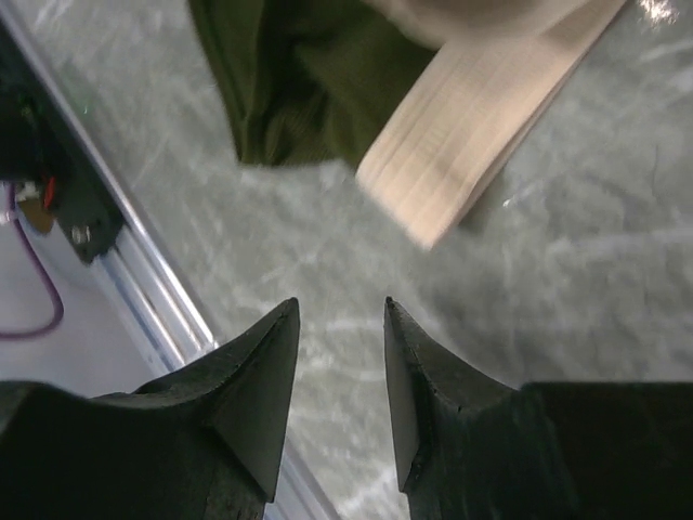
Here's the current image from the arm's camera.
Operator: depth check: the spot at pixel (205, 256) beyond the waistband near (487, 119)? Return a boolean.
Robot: True
